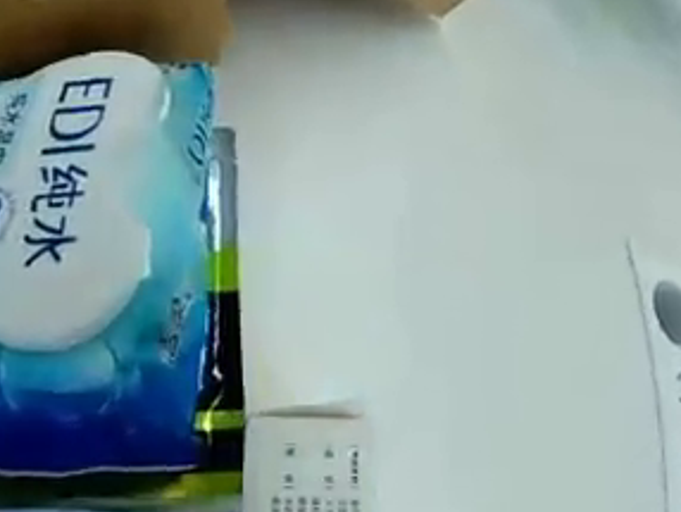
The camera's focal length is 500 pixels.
From the camera, how far is point 475,484? [centimetres] Round it. Tell me briefly.
=> Roughly 18 cm from the viewpoint.
Tell me the distance from the camera to point 51,467. [centimetres] Round it. Tell me briefly.
=> 12 cm or so.
Along the viewing direction, how far away is point 413,110? [centimetres] Round it. Answer in a sentence.
=> It's about 26 cm away.
Hey, which is nearer the camera, the soft blue wipes pack near 72,265 or point 477,367? Answer in a sentence.
=> It looks like the soft blue wipes pack near 72,265 is nearer.
How far off is point 289,296 from whoever took this picture? [centimetres] Round it. Answer in a sentence.
=> Its depth is about 20 cm.
In this picture, how far from the camera is point 525,91? [centimetres] Round it. Answer in a sentence.
=> The camera is 30 cm from point 525,91.
Is point 146,208 at less than 33 cm from the camera?
=> Yes.
